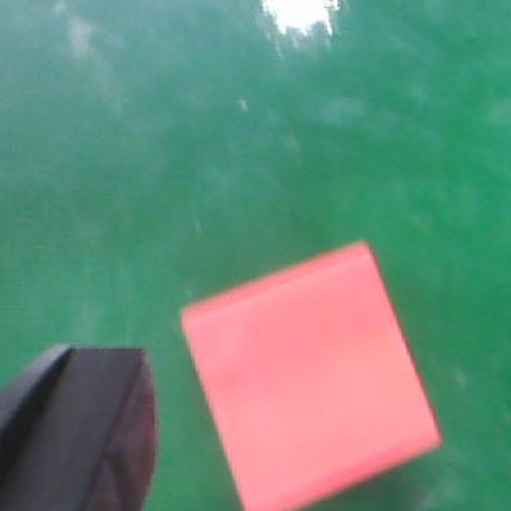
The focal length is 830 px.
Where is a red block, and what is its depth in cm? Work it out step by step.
Location: (304, 366)
Edges: (268, 275), (347, 486)
Span in the image = √((347 − 268)² + (486 − 275)²) = 225 px
Actual span ≈ 4.1 cm
Depth = focal length × actual span / span in the image = 830 × 4.1 / 225 = 15.1 cm
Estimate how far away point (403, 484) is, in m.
0.181
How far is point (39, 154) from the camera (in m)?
0.179
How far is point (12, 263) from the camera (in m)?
0.174
